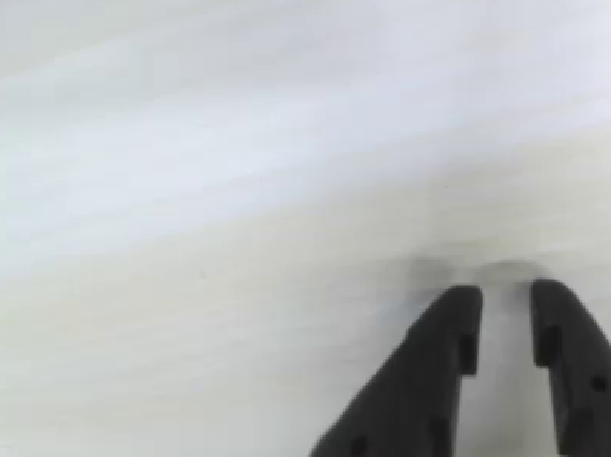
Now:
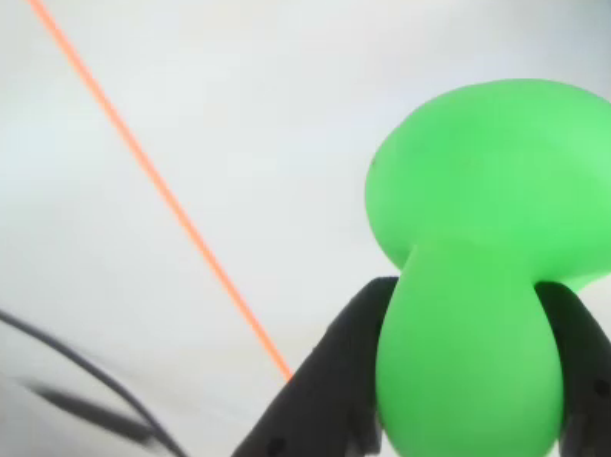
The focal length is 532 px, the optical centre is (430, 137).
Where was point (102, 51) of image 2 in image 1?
out of view
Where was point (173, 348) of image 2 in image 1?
out of view
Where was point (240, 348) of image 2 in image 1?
out of view
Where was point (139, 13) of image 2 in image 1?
out of view
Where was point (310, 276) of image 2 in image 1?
out of view
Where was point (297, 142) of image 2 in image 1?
out of view
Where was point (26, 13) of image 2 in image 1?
out of view
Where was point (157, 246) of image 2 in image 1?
out of view
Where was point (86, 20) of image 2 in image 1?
out of view
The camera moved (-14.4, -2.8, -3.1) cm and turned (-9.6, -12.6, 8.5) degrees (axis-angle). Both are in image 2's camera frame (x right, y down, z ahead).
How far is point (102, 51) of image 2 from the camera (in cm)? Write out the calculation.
Same point in image 1: out of view, so can't triangulate
Depth ≈ 27.7 cm
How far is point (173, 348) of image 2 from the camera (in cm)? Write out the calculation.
Same point in image 1: out of view, so can't triangulate
Depth ≈ 32.8 cm
